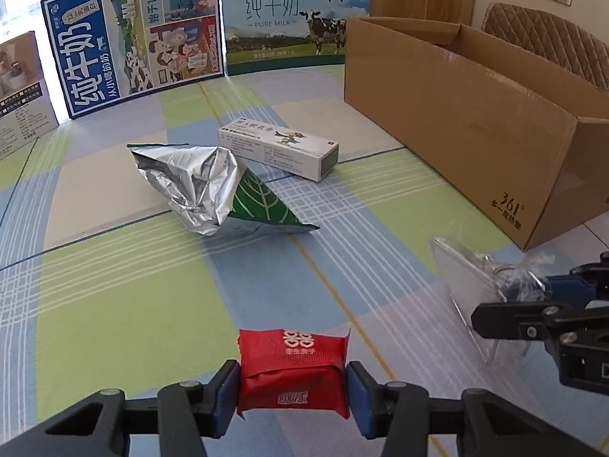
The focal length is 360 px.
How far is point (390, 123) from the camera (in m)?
0.39
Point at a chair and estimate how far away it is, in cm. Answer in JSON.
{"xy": [560, 44], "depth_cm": 54.2}
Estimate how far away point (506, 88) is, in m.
0.22
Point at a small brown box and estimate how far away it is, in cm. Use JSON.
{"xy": [9, 92], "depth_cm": 36.6}
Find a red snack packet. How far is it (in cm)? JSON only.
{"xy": [292, 370], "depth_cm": 14.2}
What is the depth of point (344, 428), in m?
0.18
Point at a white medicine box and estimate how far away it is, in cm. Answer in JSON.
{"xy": [280, 148], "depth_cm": 33.2}
